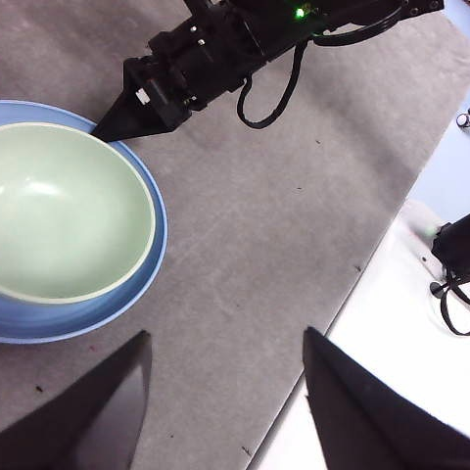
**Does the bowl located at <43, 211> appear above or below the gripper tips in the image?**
above

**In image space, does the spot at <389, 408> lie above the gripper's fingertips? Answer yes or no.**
no

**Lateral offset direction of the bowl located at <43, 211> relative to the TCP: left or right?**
left

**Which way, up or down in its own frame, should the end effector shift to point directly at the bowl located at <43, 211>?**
down

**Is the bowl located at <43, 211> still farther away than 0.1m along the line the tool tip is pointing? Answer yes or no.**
yes

